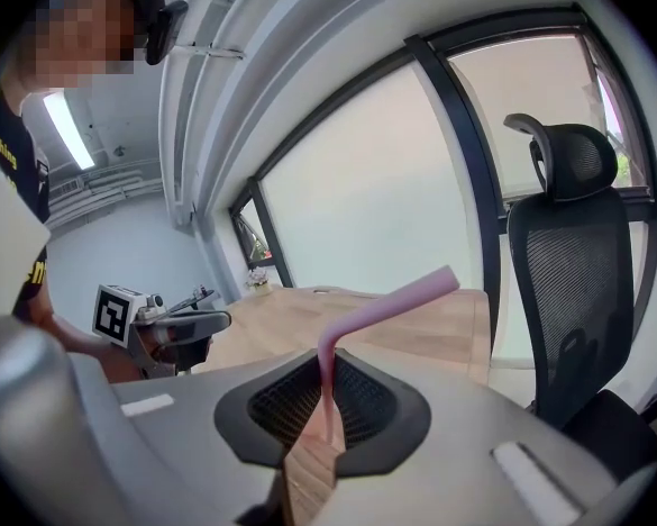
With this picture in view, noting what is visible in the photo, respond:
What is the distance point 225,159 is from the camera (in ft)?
4.141

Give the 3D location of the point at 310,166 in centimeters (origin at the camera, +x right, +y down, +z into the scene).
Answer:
(-12.9, -68.9, 111.8)

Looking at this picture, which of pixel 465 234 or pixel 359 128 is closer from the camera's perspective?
pixel 465 234

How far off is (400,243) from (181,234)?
3439 mm

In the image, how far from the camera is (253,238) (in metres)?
2.394

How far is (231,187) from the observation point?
1.577 metres

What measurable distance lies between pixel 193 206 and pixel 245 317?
2364 millimetres

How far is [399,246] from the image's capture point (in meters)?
0.904

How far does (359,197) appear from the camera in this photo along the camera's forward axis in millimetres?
958

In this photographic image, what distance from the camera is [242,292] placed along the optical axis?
90.64 inches

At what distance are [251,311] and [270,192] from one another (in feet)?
3.843

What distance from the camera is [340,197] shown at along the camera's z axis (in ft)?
3.432

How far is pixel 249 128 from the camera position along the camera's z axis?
877mm

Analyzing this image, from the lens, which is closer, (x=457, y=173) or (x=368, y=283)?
(x=457, y=173)

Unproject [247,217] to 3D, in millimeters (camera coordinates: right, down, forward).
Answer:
(-1100, -622, 2145)

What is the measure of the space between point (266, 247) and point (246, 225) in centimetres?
53.5

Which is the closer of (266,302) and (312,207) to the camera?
(266,302)

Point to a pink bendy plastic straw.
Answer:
[390, 304]
